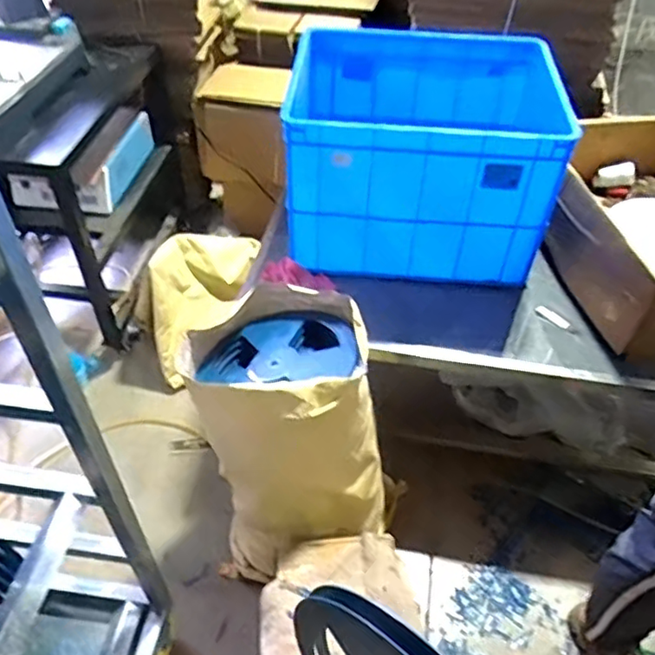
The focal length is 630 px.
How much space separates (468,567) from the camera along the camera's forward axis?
4.565 feet

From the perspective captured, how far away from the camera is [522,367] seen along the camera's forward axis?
1.25 meters

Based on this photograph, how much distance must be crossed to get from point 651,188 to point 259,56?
50.78 inches

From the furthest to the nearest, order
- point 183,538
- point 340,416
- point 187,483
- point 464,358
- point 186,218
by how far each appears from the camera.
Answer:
point 186,218
point 187,483
point 183,538
point 464,358
point 340,416

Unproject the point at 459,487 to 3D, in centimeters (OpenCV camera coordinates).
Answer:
(31.8, 38.5, 151.8)

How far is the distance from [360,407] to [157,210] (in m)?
1.16

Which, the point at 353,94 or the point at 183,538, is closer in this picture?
the point at 183,538

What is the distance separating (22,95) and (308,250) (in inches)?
28.83

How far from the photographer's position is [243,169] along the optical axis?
6.454ft

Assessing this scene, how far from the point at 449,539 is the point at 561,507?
275mm

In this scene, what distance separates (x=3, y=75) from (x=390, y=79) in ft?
2.96

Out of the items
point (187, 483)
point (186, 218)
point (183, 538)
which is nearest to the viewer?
point (183, 538)

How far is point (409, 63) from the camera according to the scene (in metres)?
1.50

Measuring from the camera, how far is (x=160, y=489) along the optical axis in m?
1.57

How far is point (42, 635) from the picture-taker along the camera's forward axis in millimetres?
1123

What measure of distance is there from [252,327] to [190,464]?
51.8 centimetres

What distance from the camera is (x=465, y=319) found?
5.058 ft

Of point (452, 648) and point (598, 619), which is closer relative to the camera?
point (598, 619)

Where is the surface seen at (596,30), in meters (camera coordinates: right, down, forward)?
(0.579, -0.639, 1.356)

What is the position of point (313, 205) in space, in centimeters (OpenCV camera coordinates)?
(-3.0, -25.3, 130.8)

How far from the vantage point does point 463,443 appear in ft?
4.98

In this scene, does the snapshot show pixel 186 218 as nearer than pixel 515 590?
No

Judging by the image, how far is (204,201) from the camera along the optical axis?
2099 millimetres
